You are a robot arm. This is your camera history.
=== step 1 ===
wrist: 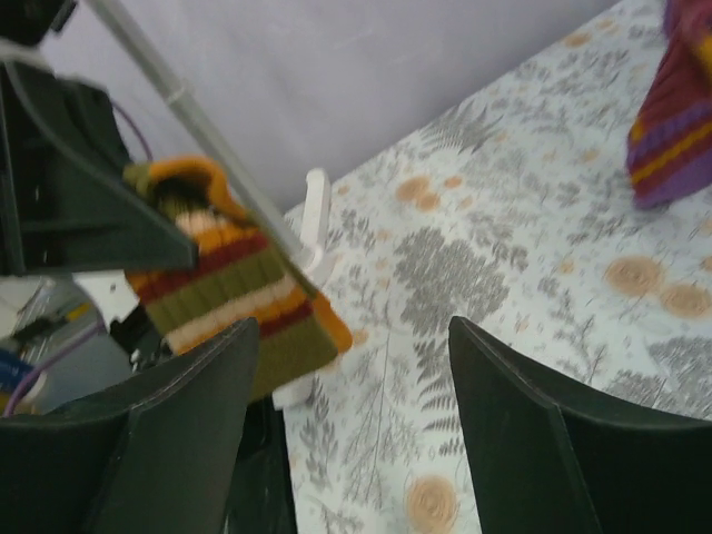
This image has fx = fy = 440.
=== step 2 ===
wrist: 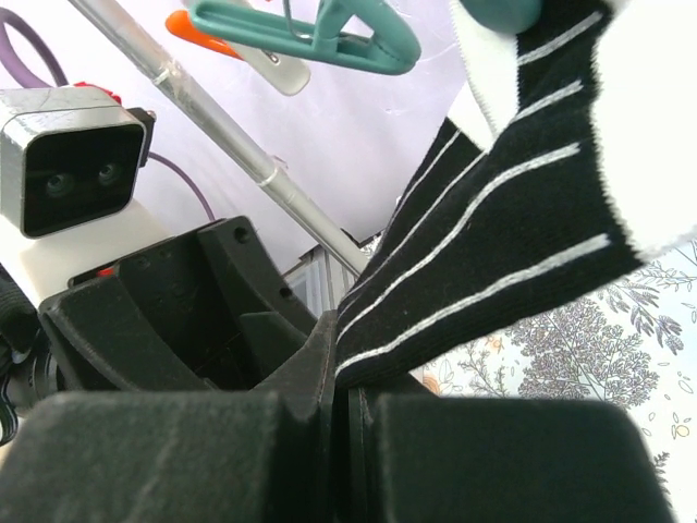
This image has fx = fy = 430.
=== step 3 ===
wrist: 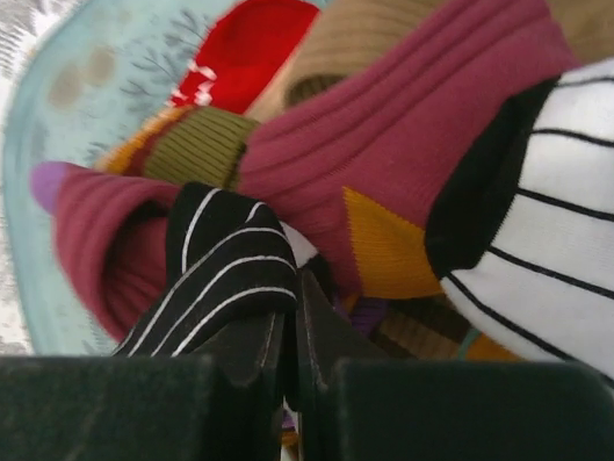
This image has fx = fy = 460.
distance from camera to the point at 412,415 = 3.7 centimeters.
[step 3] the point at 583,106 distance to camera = 11.4 centimeters.
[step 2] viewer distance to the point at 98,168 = 15.4 centimeters.
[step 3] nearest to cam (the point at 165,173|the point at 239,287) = The point at 239,287.
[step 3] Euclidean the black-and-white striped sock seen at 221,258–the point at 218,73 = 16.0 centimeters.
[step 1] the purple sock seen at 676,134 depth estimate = 31.2 centimeters.
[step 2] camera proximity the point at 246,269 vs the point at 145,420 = The point at 145,420.
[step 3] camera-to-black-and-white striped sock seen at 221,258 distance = 11.8 centimeters.
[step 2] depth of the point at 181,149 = 56.3 centimeters.
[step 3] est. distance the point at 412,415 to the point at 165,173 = 18.3 centimeters.
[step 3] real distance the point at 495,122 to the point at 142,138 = 15.4 centimeters.
